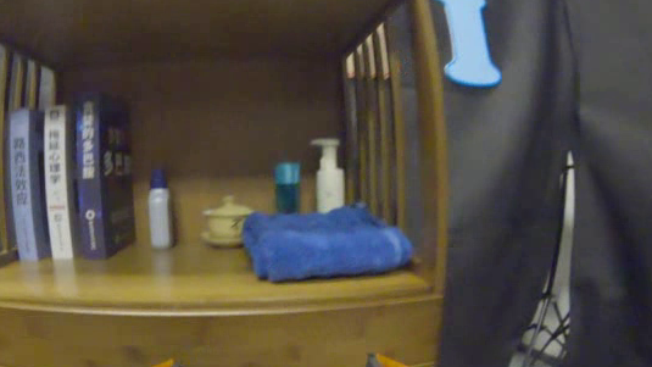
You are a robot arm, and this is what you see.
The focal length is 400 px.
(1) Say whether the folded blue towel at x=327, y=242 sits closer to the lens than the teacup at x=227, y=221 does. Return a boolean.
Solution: true
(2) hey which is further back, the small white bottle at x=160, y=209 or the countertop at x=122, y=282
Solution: the small white bottle
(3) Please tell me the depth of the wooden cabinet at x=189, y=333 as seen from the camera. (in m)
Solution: 0.304 metres
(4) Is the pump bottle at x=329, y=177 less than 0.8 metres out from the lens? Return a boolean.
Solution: true
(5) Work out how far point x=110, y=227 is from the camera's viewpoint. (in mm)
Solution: 513 millimetres
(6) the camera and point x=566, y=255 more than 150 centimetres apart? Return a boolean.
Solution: false
